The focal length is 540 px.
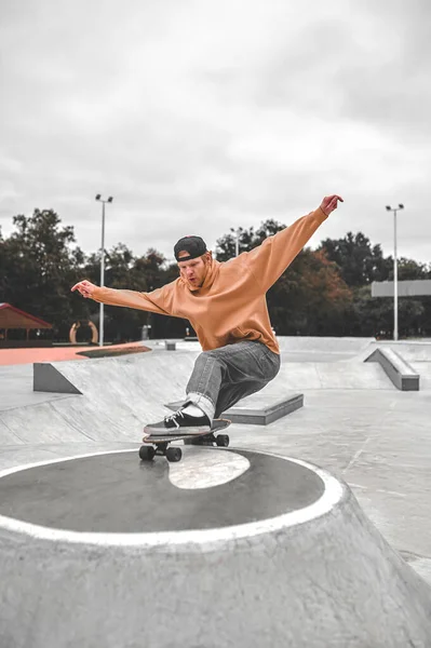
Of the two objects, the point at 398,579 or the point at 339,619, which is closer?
the point at 339,619

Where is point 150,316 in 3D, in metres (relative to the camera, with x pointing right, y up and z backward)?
(-6.18, 0.67, -51.62)

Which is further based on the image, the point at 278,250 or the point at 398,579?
the point at 278,250

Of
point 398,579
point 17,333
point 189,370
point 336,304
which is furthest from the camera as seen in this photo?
point 336,304

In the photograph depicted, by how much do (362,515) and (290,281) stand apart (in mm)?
45821

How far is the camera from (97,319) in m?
48.0

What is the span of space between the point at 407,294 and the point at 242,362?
130ft

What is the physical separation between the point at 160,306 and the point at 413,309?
4838 centimetres

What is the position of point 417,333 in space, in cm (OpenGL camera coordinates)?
(2066, -94, -5541)

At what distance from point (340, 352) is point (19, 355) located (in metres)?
16.2

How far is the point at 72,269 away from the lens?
38750 mm

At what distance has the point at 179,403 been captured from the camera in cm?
918

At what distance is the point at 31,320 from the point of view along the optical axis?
27.9 metres

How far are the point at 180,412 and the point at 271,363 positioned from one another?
0.98 metres

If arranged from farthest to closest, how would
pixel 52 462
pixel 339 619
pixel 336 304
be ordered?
pixel 336 304
pixel 52 462
pixel 339 619

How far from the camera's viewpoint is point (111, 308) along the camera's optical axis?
143ft

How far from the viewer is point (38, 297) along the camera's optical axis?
37344 mm

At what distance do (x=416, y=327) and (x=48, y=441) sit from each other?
52.6 metres

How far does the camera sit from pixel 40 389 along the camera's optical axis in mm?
9312

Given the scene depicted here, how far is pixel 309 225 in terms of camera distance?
13.2ft

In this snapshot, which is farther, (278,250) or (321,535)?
(278,250)

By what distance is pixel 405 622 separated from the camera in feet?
7.79

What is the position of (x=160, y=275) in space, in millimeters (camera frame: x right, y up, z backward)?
(-5464, 4768, -53719)
